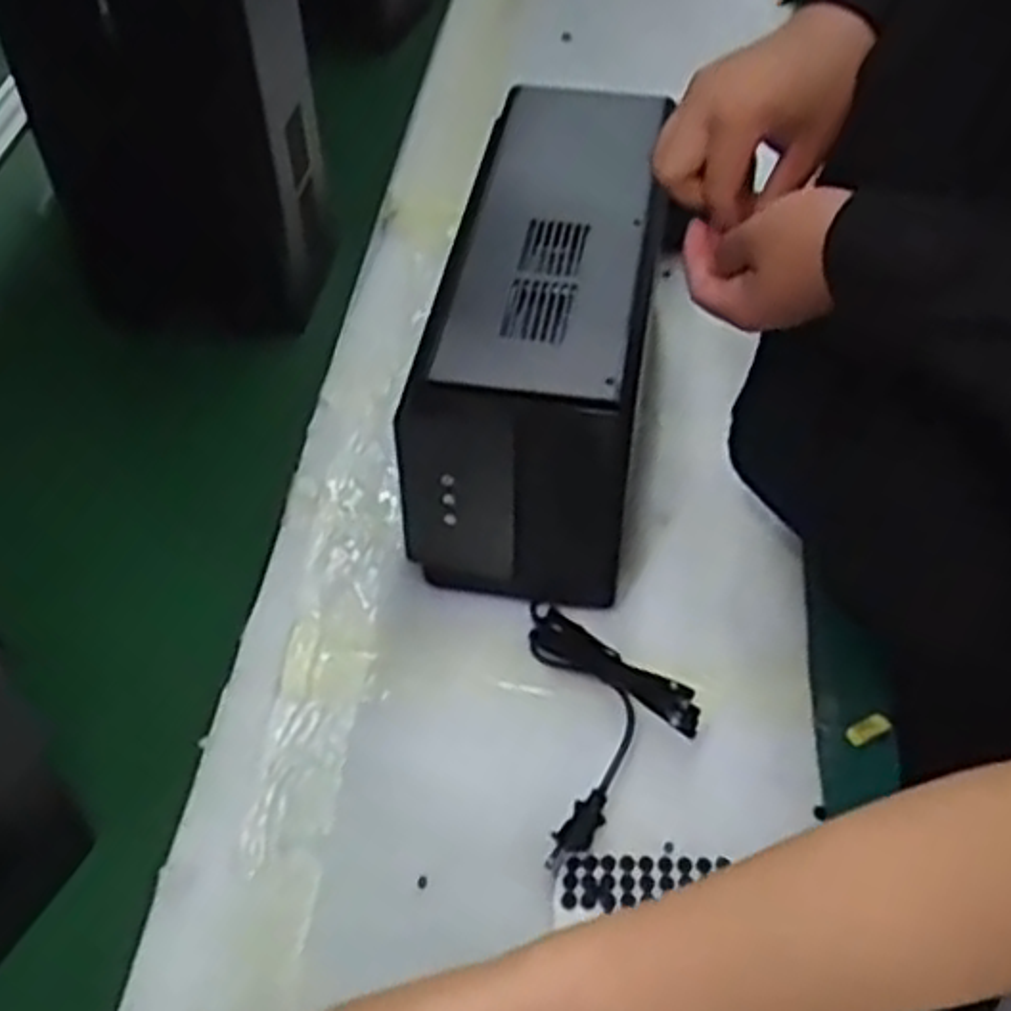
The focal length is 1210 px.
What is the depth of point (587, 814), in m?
0.72
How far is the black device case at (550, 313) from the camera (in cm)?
85.8
